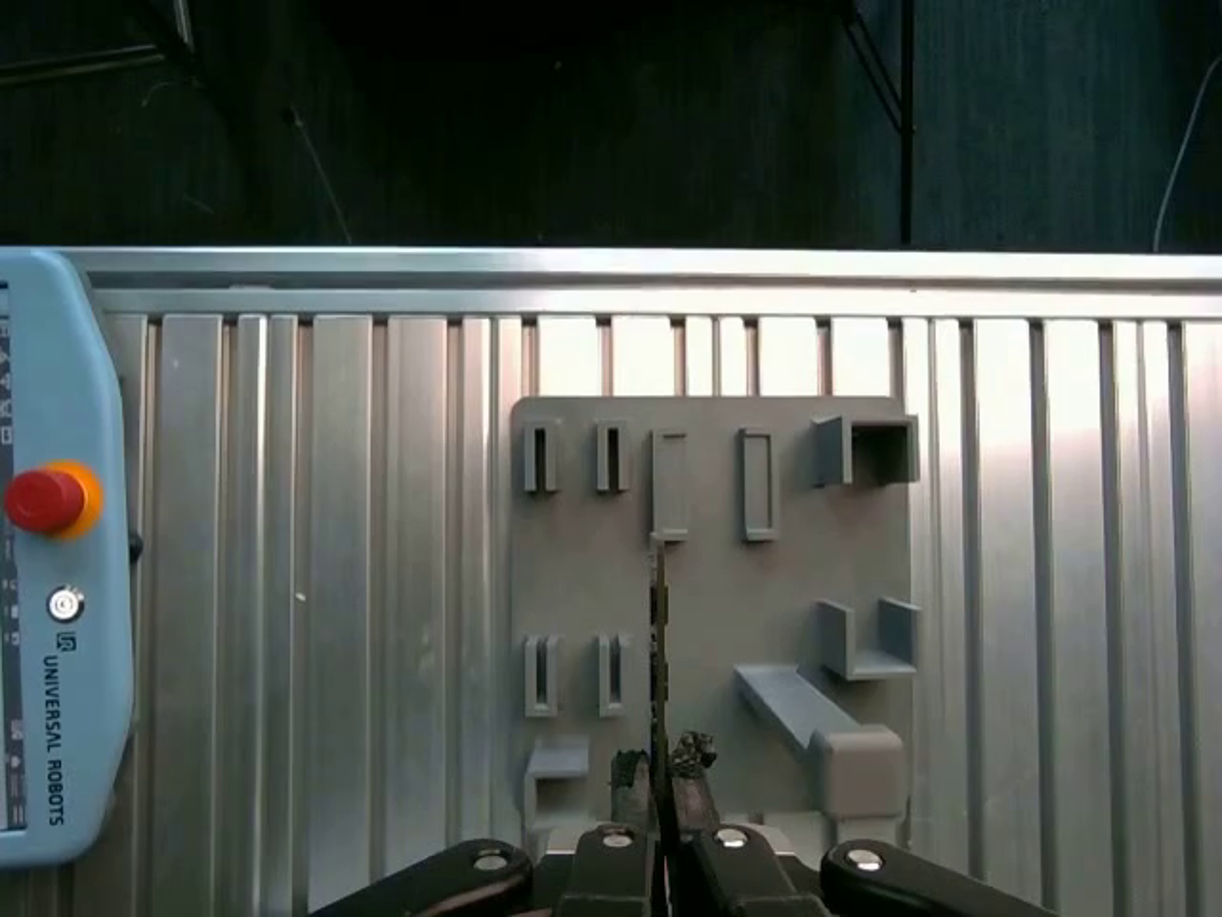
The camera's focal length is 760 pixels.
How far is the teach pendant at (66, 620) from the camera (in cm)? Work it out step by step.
True size ≈ 28.8 cm
Edge pixels: (66, 258), (66, 860)
Size in the image = 860 - 258 = 602 px
Depth = focal length · true size / size in the image = 760 · 28.8 / 602 = 36.4 cm
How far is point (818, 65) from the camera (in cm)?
129.0
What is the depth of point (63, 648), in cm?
35.4
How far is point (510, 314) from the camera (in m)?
0.406
